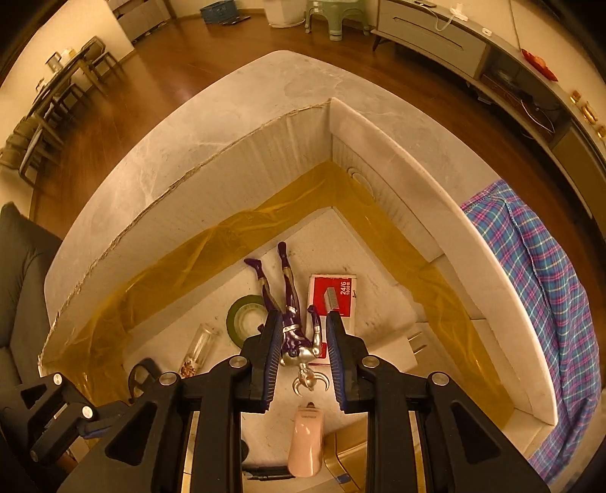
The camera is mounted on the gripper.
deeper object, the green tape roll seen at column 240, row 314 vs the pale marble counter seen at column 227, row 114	pale marble counter
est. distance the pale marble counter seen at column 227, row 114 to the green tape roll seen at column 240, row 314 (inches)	10.2
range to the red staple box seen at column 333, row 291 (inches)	6.8
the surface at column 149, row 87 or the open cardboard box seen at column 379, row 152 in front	open cardboard box seen at column 379, row 152
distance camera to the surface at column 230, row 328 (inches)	7.1
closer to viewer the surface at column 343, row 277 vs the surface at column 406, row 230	surface at column 406, row 230
